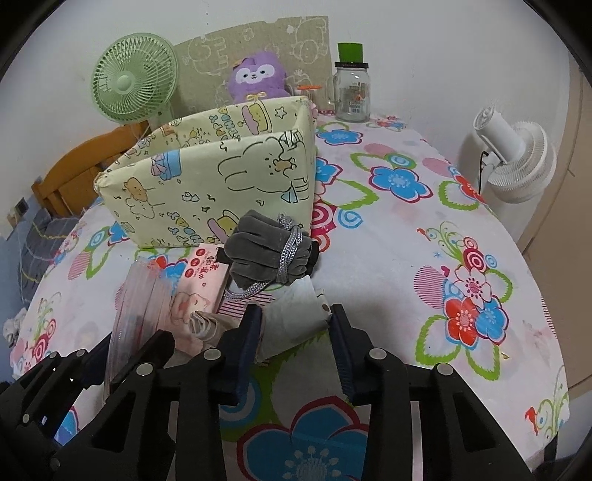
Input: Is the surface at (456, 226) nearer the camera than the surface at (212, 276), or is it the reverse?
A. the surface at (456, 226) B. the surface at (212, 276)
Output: B
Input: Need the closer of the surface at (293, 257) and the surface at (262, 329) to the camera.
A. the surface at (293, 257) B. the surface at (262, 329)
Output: B
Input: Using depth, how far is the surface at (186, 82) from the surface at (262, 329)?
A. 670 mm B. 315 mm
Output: A
